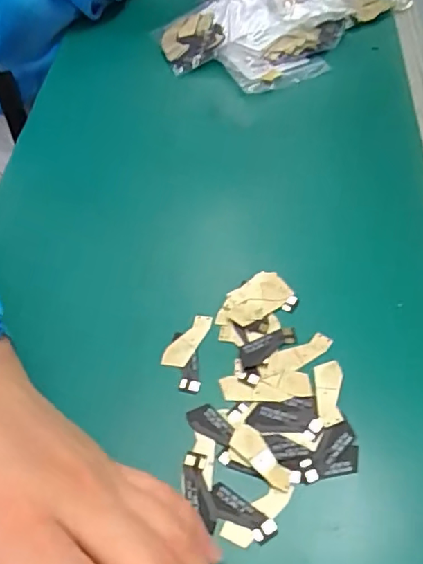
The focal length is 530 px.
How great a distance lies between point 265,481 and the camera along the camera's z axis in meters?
0.255

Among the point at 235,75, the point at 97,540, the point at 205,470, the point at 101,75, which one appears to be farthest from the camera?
the point at 101,75

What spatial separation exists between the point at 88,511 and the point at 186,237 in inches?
19.04

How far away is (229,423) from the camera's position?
27.3 centimetres

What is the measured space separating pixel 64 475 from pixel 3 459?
0.069 ft

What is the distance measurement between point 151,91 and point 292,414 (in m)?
0.362

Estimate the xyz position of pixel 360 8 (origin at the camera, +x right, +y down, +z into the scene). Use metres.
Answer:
(0.135, -0.248, 0.485)

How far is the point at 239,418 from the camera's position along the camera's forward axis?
10.81 inches

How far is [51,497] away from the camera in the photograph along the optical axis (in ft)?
0.570

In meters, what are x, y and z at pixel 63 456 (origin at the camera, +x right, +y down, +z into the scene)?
(-0.052, 0.061, 0.188)

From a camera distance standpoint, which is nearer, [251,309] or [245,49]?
[251,309]

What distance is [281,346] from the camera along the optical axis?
0.975 ft

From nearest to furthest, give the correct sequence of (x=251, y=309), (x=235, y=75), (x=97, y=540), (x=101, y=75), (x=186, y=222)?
(x=97, y=540), (x=251, y=309), (x=235, y=75), (x=101, y=75), (x=186, y=222)

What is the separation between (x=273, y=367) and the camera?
0.290 m

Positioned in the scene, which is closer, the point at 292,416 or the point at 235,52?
the point at 292,416

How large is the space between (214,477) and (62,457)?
0.315 feet

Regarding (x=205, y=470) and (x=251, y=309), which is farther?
(x=251, y=309)

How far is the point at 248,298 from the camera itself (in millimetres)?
317

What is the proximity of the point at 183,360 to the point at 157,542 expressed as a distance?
125 millimetres

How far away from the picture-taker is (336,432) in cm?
26.6

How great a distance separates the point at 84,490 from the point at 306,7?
17.75 inches

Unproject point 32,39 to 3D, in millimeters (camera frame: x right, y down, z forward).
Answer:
(-183, -247, 548)

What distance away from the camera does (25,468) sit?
0.177 metres
